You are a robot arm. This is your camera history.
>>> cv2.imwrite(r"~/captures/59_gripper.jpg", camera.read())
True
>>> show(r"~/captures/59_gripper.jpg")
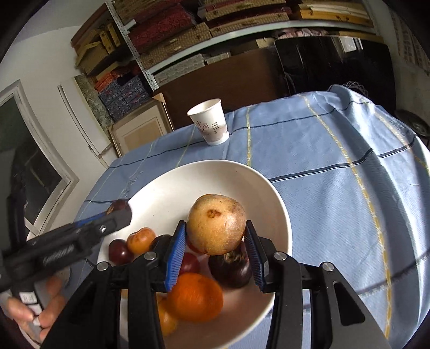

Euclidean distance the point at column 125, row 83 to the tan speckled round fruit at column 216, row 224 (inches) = 60.6
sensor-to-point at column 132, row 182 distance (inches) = 15.0
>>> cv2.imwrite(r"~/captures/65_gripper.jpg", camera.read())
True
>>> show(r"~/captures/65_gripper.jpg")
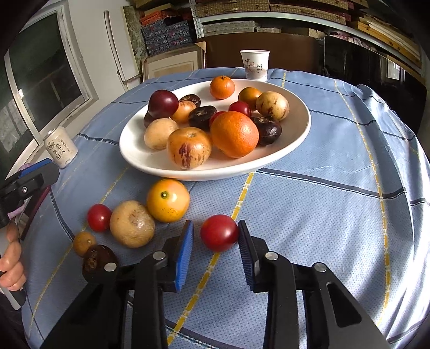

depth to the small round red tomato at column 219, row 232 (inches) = 4.3
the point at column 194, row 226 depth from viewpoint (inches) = 5.5
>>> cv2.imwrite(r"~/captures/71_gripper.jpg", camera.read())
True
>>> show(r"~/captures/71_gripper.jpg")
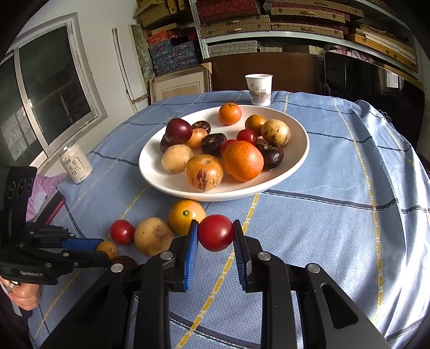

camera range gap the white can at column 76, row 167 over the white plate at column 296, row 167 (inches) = 4.5
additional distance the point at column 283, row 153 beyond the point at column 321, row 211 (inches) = 1.8
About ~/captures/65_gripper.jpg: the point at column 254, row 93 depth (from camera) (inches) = 8.1
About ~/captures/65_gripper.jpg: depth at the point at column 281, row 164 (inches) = 6.6
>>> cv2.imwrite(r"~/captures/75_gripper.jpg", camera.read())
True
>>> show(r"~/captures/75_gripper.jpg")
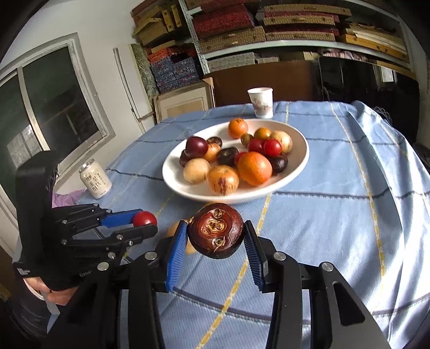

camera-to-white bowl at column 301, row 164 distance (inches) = 7.8
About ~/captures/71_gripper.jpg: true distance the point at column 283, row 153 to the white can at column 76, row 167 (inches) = 16.2
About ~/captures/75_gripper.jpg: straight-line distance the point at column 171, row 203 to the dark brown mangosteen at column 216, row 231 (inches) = 6.7
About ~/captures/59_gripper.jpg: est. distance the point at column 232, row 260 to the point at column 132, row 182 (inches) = 13.5
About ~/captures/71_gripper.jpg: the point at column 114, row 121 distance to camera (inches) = 47.0
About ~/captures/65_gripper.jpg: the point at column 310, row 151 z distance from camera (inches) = 6.9
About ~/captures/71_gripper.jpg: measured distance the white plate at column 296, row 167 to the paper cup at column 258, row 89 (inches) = 12.0
